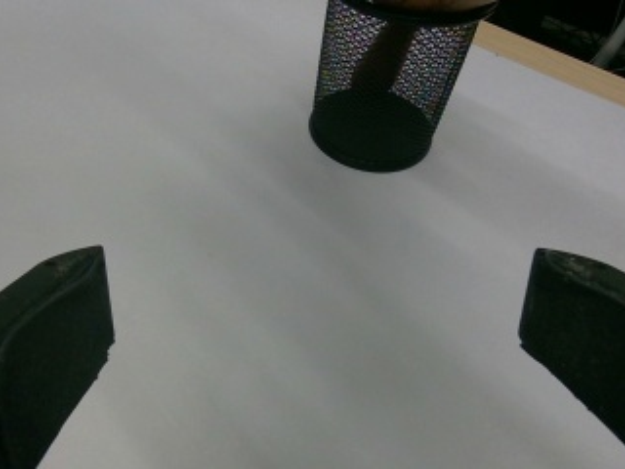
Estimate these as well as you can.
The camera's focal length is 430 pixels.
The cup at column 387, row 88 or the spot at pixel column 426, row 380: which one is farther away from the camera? the cup at column 387, row 88
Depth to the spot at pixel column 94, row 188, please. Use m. 0.237 meters
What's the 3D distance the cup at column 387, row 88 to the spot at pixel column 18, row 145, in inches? 9.0 inches
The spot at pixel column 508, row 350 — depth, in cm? 20.4 centimeters
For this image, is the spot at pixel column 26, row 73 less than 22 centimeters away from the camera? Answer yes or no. no
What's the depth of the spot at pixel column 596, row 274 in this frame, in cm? 8.2 centimeters
